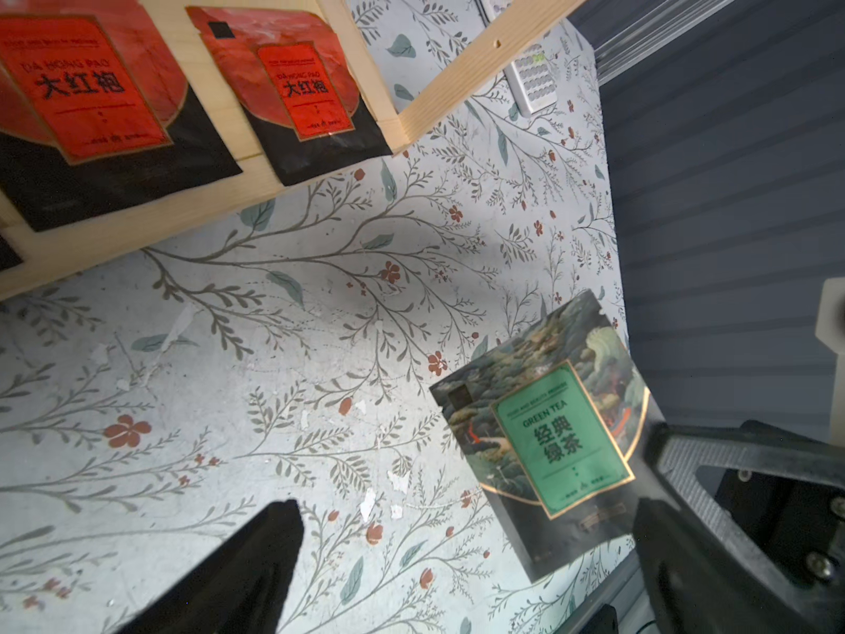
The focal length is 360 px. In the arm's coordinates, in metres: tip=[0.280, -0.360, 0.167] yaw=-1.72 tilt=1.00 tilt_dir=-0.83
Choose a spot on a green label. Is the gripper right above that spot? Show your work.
Green label: at (556, 432)
Where the gripper would land: (277, 461)
Gap right in the image ≈ 0.057 m
Gap up in the image ≈ 0.019 m
Image right, in the arm's axes = (cos(yaw), sin(yaw)) = (cos(-1.72), sin(-1.72)) = (-0.149, -0.989)
Image up, in the arm's axes = (-sin(yaw), cos(yaw)) = (0.989, -0.149)
Move = gap right × image right + gap up × image up = 0.057 × (-0.149, -0.989) + 0.019 × (0.989, -0.149) = (0.010, -0.059) m
New position = tip + move = (0.280, -0.360) + (0.010, -0.059) = (0.290, -0.419) m
Length of the move = √(0.010² + (-0.059)²) = 0.060 m
Lined up (within 0.02 m)? 0.060 ≥ 0.02, so no
